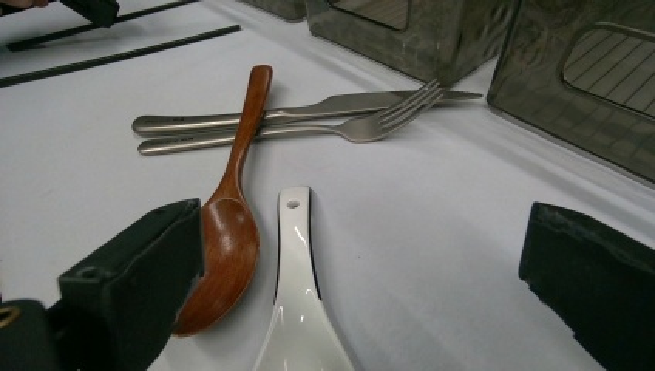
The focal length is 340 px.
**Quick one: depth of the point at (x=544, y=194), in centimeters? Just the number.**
16.4

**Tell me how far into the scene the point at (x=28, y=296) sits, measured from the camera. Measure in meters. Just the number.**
0.156

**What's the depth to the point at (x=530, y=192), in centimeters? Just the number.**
16.6

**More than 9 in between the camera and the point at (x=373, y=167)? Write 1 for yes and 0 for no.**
0

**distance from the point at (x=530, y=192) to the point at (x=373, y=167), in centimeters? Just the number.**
7.9

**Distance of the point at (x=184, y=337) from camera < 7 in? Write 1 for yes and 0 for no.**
1

